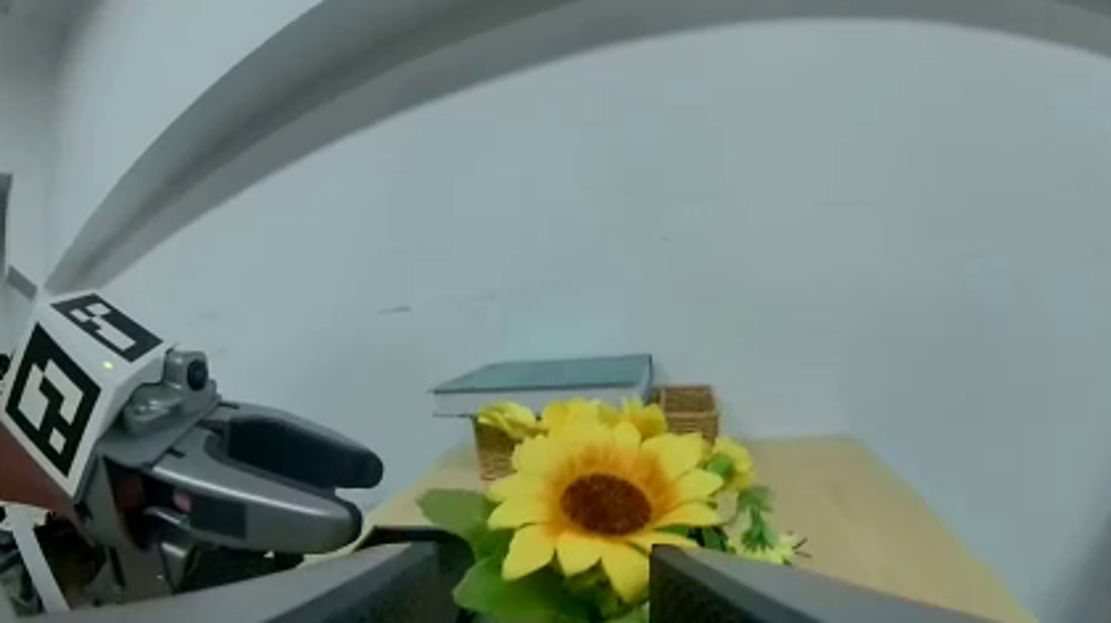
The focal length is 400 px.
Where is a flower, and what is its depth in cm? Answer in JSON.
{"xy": [595, 492], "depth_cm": 15.2}
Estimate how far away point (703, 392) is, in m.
0.509
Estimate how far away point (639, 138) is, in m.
0.510
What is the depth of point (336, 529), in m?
0.163
